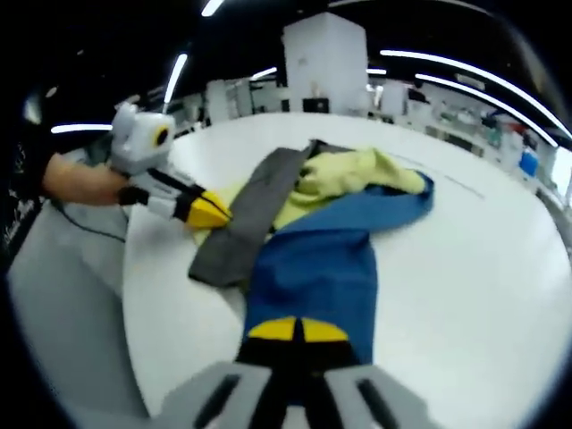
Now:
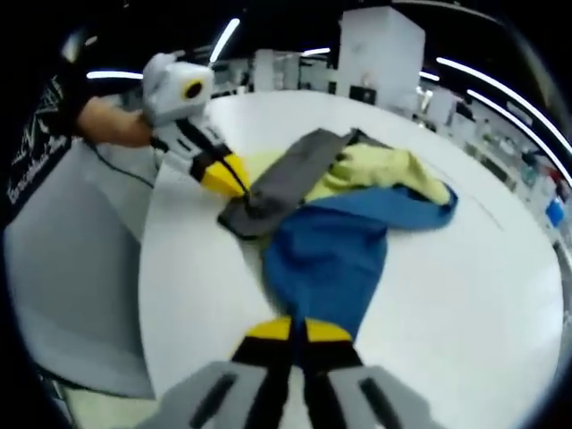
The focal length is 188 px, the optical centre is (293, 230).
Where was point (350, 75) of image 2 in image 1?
[301, 89]
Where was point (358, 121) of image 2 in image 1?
[316, 132]
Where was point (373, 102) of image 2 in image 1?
[327, 110]
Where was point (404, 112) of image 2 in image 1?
[359, 112]
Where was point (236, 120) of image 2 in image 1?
[196, 157]
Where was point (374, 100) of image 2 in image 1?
[328, 108]
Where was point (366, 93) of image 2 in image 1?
[319, 103]
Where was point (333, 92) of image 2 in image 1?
[287, 109]
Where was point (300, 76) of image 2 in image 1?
[253, 100]
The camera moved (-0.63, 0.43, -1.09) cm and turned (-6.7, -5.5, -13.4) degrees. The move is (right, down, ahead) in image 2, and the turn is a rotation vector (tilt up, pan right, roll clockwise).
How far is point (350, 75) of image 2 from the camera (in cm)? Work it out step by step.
Same point in image 1: (301, 89)
Lens distortion: too large to triangulate
Estimated depth ≈ 207.9 cm
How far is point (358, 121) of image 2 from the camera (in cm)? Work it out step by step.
Same point in image 1: (316, 132)
Lens distortion: too large to triangulate
Estimated depth ≈ 51.1 cm
